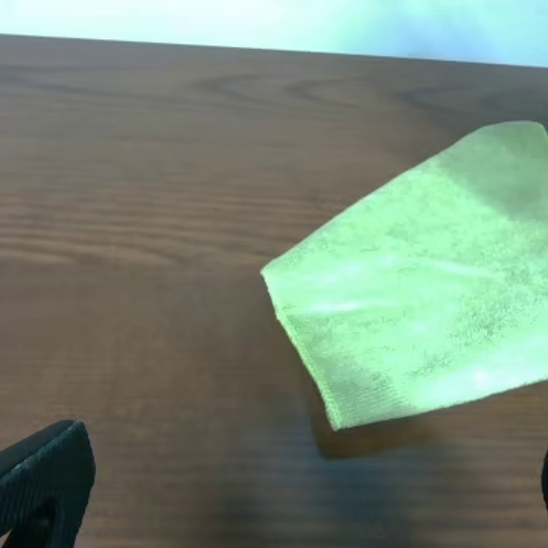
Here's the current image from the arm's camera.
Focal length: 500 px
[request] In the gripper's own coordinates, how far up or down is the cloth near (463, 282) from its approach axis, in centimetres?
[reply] down by 7.4
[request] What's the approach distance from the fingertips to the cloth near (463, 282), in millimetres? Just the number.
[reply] 216
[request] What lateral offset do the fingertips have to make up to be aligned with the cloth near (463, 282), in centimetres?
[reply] right by 9.7
